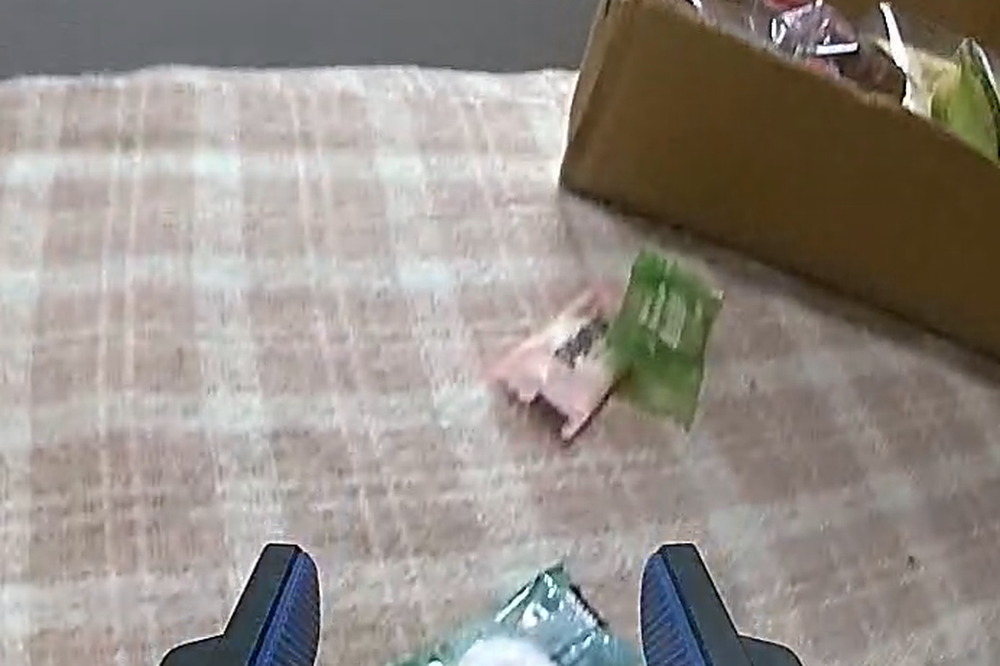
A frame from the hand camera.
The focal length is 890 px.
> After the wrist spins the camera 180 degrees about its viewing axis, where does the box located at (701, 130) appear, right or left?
Left
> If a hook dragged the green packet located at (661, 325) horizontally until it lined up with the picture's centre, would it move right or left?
Left
